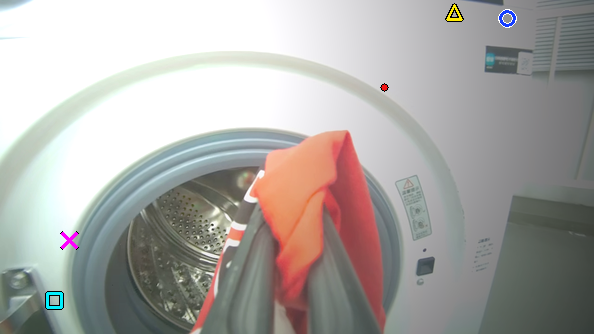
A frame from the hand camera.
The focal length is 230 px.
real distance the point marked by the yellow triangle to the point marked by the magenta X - 15.8 in.
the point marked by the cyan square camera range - 7.9 in.
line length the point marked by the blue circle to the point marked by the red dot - 6.0 in.
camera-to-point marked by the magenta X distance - 7.6 in.
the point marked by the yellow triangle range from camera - 7.9 in.
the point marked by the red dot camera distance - 7.9 in.
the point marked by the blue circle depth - 8.3 in.
